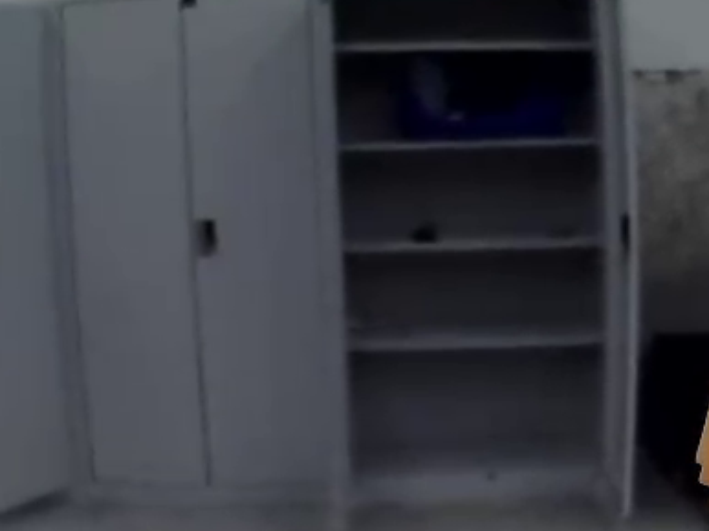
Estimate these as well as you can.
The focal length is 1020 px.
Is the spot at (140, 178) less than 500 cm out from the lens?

Yes.

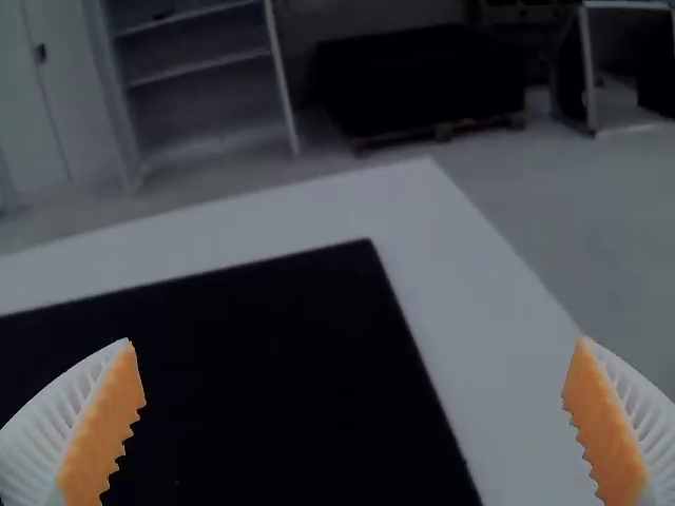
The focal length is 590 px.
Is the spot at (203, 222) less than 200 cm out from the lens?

Yes.

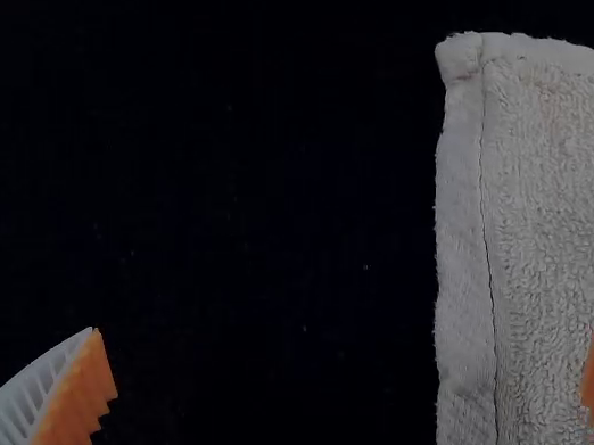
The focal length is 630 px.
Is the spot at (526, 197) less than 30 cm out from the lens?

Yes.

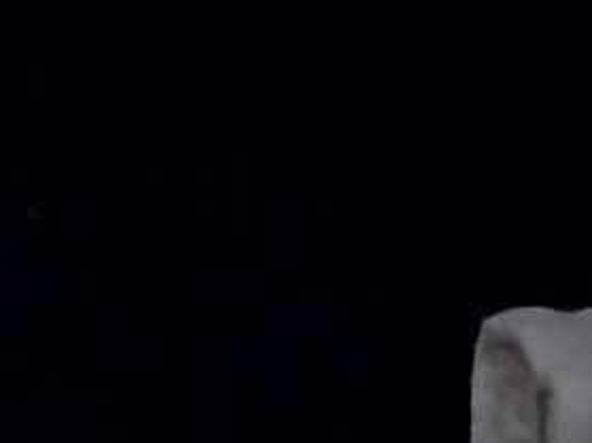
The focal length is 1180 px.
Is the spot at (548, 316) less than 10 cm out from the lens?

No.

